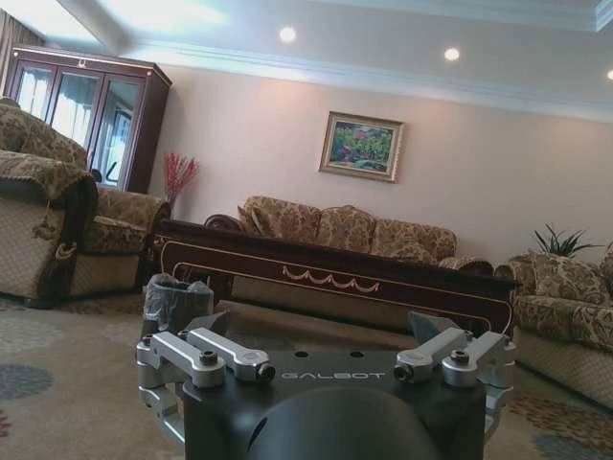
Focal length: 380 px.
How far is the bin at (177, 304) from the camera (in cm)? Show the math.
True span ≈ 23.3 cm
Edges: (144, 304), (213, 304)
Apparent span = 213 − 144 = 69 px
Depth = focal length × true span ÷ apparent span = 380 × 23.3 ÷ 69 = 128.3 cm
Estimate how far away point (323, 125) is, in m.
3.996
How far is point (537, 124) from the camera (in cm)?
382.0
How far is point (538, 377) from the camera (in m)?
2.110
